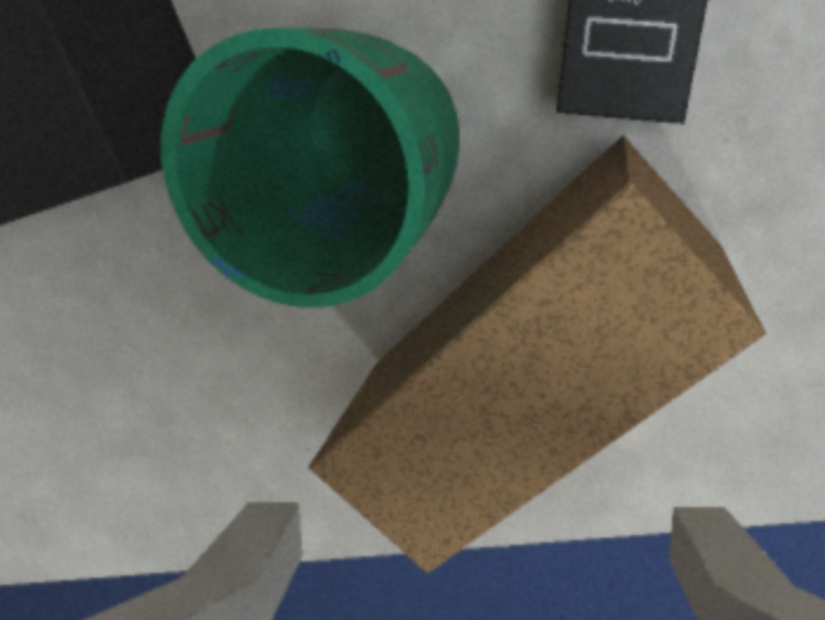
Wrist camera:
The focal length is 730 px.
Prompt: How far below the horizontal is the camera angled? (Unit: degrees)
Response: approximately 64 deg

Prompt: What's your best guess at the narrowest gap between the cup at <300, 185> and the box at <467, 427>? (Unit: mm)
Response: approximately 19 mm

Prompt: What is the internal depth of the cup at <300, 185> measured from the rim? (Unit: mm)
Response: approximately 64 mm

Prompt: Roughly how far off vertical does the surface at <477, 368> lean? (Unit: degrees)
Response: approximately 90 deg

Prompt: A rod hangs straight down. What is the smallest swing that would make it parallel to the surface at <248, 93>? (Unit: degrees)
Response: approximately 2 deg

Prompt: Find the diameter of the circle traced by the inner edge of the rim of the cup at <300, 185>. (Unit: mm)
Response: approximately 49 mm

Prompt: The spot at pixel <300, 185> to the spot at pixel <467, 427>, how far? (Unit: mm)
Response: approximately 84 mm

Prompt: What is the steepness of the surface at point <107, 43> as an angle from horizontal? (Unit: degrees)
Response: approximately 90 deg

